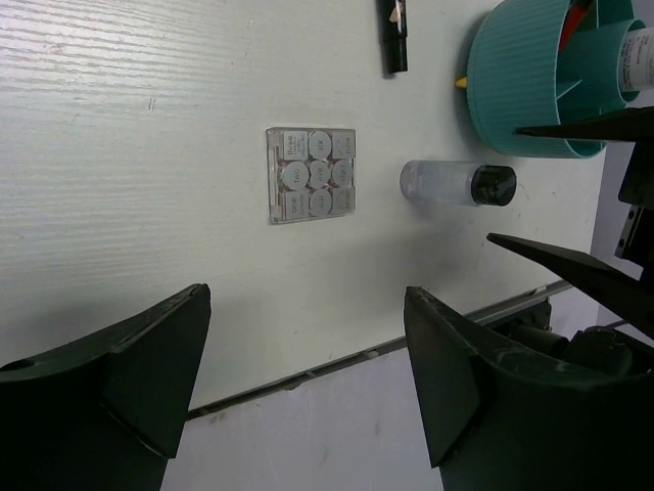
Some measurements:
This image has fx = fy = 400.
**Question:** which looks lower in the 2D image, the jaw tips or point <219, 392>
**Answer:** point <219, 392>

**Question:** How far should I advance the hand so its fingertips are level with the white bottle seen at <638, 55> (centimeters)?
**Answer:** 22 centimeters

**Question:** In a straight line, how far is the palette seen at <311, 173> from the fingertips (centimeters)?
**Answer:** 16 centimeters

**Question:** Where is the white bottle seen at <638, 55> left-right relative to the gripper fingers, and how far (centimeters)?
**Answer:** 24 centimeters right

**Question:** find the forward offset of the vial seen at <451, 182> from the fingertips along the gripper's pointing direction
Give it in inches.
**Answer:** 6 inches

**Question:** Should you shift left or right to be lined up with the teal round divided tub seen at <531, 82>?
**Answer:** right

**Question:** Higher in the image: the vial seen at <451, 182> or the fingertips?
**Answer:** the vial seen at <451, 182>

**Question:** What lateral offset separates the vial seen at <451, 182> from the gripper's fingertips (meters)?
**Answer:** 0.11 meters right

